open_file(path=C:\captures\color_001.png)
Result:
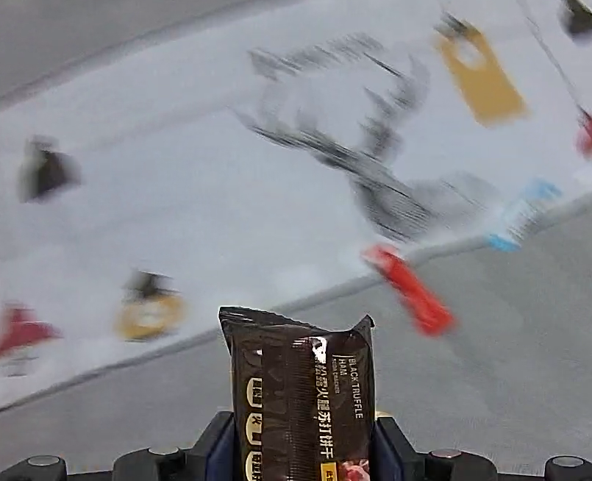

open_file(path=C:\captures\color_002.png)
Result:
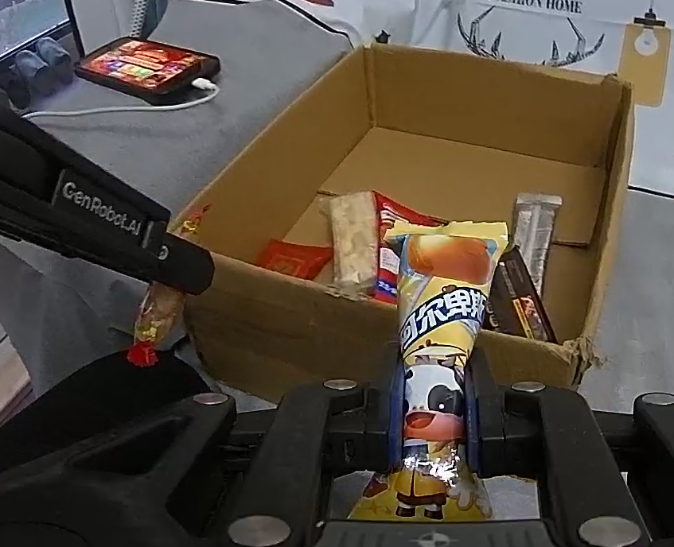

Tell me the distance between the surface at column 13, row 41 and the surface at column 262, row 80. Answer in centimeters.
Around 260.8 centimetres
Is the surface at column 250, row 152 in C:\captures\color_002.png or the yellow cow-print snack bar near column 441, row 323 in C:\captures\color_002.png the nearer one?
The yellow cow-print snack bar near column 441, row 323 in C:\captures\color_002.png
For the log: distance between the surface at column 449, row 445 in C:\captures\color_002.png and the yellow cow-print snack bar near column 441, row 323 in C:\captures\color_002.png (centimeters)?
Around 3.3 centimetres
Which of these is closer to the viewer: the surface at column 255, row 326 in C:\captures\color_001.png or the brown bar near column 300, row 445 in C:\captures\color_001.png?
The brown bar near column 300, row 445 in C:\captures\color_001.png
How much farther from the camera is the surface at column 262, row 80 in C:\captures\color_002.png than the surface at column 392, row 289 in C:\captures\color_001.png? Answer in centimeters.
11.6 centimetres
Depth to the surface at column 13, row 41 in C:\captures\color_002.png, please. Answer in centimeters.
Around 244.2 centimetres
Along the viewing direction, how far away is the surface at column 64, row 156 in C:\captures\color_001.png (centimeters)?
Around 51.6 centimetres
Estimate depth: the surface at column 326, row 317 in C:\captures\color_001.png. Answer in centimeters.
Around 41.8 centimetres
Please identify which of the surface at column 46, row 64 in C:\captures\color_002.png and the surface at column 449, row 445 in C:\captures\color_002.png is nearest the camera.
The surface at column 449, row 445 in C:\captures\color_002.png
